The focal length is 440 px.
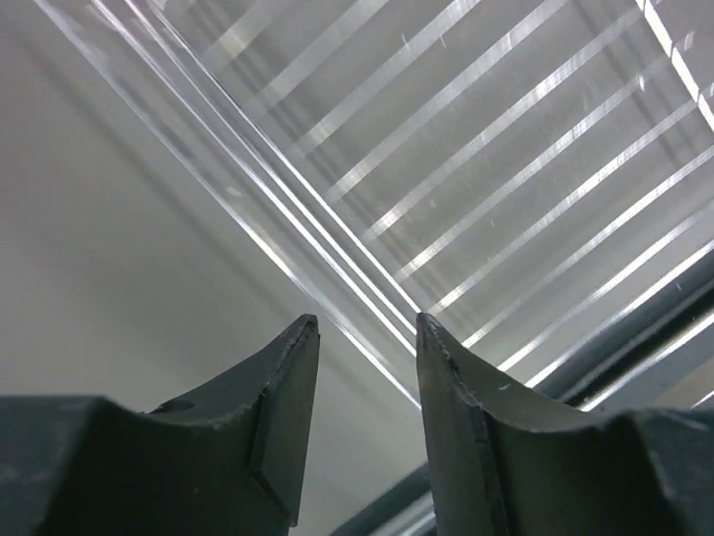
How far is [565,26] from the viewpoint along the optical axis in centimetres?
24.7

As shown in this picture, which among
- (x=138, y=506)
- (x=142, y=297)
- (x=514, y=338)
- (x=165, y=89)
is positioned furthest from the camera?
(x=514, y=338)

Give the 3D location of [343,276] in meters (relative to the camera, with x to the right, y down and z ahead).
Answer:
(-0.012, 0.005, 0.277)

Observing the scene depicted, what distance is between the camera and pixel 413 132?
0.843 ft

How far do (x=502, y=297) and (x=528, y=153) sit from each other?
92mm

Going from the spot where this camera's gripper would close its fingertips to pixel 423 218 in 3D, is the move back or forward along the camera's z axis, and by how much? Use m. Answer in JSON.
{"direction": "forward", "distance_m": 0.121}

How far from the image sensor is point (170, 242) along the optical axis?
26.5 cm

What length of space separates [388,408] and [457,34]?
0.786 feet

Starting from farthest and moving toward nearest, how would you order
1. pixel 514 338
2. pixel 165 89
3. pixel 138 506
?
1. pixel 514 338
2. pixel 165 89
3. pixel 138 506

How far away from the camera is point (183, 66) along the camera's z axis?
9.47 inches

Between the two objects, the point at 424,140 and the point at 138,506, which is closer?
the point at 138,506

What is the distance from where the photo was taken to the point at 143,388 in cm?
28.8

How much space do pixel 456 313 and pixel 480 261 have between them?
3.7 centimetres

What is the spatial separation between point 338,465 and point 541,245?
20.8cm

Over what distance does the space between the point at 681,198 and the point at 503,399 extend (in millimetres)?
277

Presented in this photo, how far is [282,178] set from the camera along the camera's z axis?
0.850 feet

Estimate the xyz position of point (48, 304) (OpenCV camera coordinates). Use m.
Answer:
(-0.197, 0.022, 0.270)

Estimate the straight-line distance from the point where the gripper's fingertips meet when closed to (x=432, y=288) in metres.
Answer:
0.141

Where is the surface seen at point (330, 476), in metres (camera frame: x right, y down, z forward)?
(-0.023, 0.151, 0.315)

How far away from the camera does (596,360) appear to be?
30.8 centimetres

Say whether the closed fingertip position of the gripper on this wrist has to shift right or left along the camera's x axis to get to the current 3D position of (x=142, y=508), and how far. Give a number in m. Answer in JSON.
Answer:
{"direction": "left", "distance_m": 0.023}

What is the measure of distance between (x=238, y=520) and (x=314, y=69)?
23.3 cm

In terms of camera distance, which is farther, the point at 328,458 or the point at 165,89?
the point at 328,458

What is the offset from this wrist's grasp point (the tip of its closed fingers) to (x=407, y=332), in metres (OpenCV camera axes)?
(0.029, 0.023, 0.140)

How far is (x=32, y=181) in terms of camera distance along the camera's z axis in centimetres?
25.1

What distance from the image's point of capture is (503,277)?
0.931 feet
